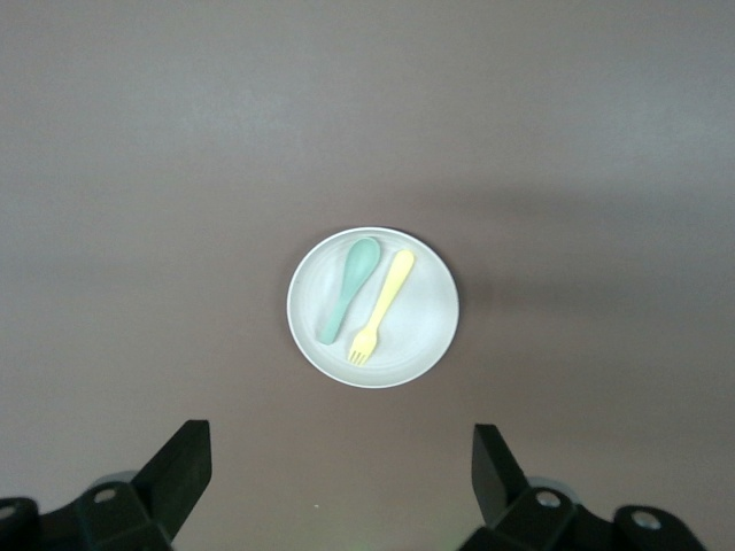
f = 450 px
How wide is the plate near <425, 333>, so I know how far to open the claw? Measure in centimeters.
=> Around 20.2 cm across.
